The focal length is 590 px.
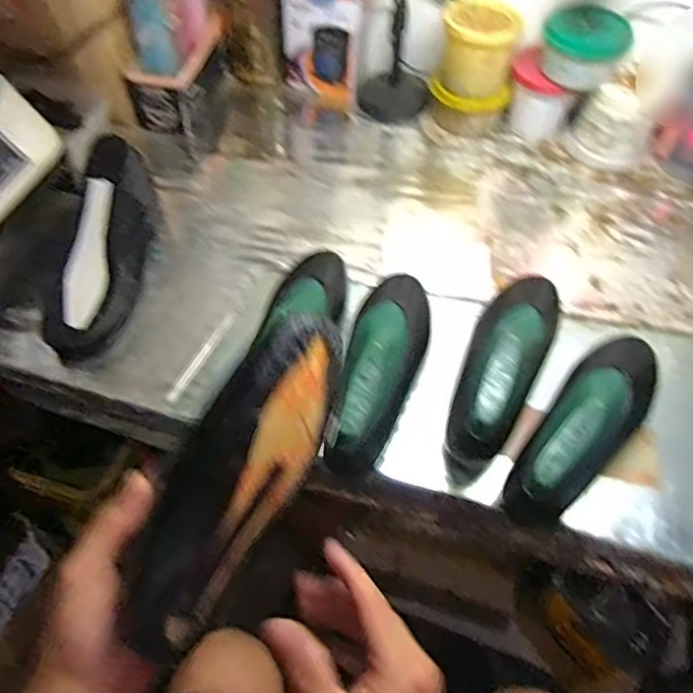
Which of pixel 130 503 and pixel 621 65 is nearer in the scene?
pixel 130 503

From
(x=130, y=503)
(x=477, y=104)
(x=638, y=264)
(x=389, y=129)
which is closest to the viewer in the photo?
(x=130, y=503)

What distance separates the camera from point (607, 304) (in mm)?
696

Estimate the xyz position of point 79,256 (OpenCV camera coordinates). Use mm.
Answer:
(-283, -95, 635)

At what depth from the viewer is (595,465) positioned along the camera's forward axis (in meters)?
0.553

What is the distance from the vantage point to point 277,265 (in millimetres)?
702

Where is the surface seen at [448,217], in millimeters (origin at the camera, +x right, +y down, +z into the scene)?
(138, -173, 801)

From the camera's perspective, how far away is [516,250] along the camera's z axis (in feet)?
2.486

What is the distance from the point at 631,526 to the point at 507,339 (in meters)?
0.206

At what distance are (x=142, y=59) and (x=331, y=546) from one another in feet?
2.342

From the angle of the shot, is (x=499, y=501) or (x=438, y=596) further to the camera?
(x=438, y=596)

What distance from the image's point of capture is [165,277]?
737 mm

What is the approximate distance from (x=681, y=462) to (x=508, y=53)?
0.552m

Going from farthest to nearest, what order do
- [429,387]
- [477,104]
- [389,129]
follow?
[389,129]
[477,104]
[429,387]

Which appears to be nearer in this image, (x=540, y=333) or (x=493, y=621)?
(x=540, y=333)

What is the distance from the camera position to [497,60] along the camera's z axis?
2.574 ft

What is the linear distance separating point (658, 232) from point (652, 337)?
0.586ft

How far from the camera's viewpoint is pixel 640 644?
91.4 centimetres

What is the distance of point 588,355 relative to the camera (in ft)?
1.997

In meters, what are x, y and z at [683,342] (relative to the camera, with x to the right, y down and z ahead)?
(0.379, -0.004, 0.665)

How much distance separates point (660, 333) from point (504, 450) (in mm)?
265

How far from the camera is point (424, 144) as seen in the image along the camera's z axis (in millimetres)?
876

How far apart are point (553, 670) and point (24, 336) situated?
0.955 m
